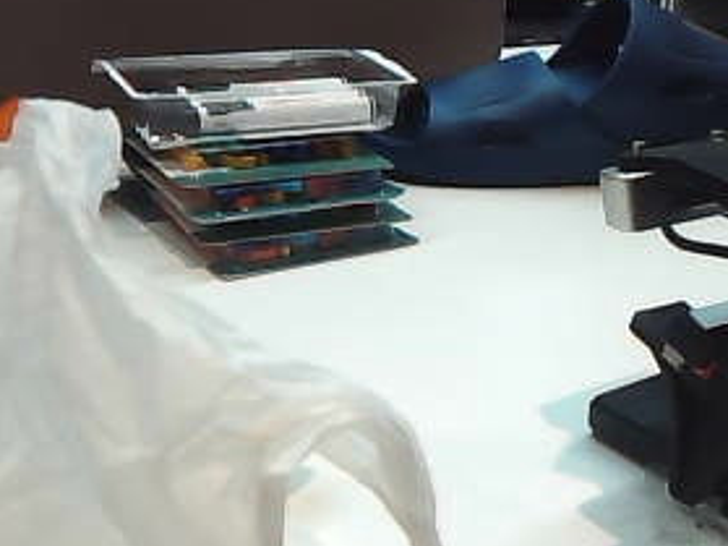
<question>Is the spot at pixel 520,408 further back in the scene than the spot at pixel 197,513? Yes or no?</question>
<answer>yes</answer>
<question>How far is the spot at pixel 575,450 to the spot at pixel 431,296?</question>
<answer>~0.172 metres</answer>
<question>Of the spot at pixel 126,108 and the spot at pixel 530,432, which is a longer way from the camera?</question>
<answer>the spot at pixel 126,108</answer>
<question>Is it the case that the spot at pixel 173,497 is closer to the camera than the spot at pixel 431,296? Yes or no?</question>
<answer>yes</answer>
